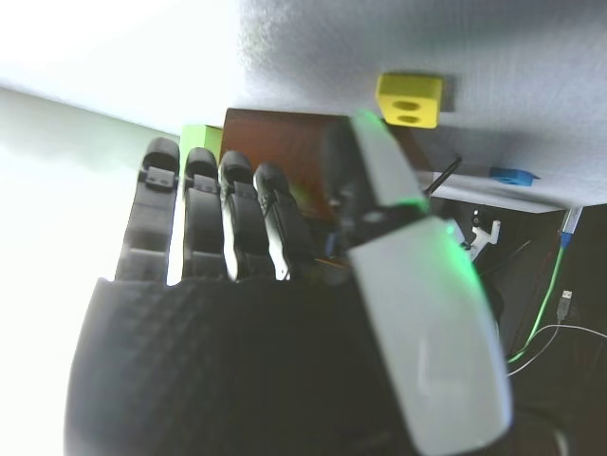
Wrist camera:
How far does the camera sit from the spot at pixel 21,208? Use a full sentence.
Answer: The spot at pixel 21,208 lies at roughly 327 millimeters from the camera.
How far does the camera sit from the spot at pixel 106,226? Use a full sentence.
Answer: The spot at pixel 106,226 lies at roughly 394 millimeters from the camera.
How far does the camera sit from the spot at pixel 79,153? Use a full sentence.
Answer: The spot at pixel 79,153 lies at roughly 357 millimeters from the camera.
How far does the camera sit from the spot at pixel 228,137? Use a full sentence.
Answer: The spot at pixel 228,137 lies at roughly 219 millimeters from the camera.
